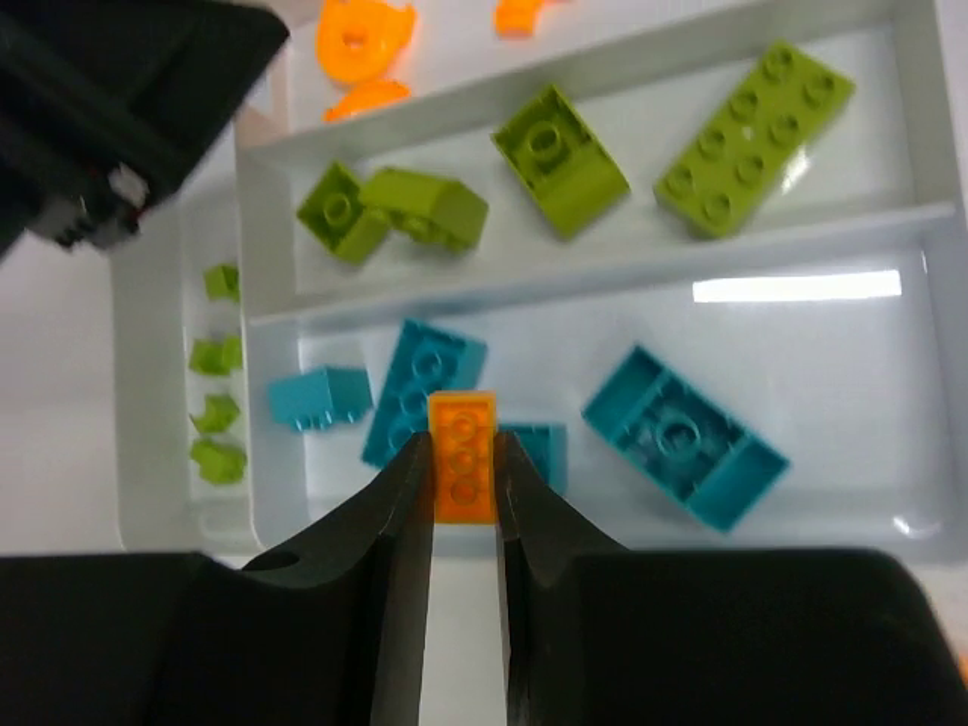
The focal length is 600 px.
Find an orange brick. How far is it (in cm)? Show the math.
Pixel: (462, 416)
Endpoints: (462, 392), (462, 522)
Span in pixels = 522 - 392 = 130 px
True span ~ 3.1 cm
Distance from the camera = focal length * true span / span in pixels = 600 * 3.1 / 130 = 14.3 cm
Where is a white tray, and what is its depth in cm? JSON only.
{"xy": [849, 378], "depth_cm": 20.5}
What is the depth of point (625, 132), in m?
0.238
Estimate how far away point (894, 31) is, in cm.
20.1
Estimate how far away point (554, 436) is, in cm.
22.3
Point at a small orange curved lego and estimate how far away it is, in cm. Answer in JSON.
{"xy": [360, 34], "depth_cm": 27.8}
